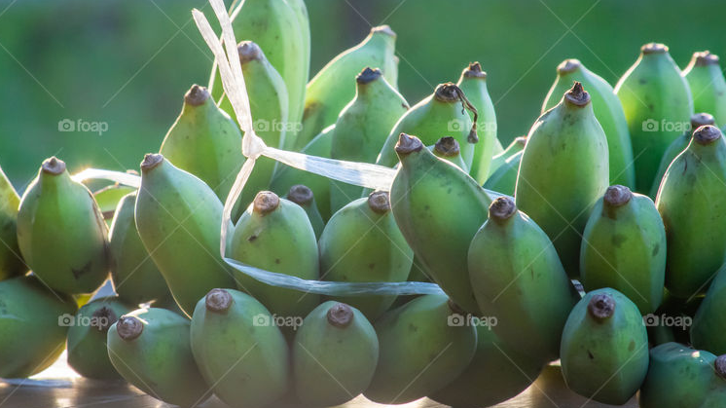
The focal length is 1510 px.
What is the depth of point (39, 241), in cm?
72.0
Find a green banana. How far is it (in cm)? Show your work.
Pixel: (563, 173)
Endpoints: (567, 273), (575, 82)
Size in the image = √((575 − 567)² + (273 − 82)²) = 191 px
Real size ≈ 8.3 cm
Depth = focal length × real size / size in the image = 1510 × 8.3 / 191 = 65.6 cm
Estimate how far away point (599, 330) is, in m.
0.616
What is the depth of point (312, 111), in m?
0.823
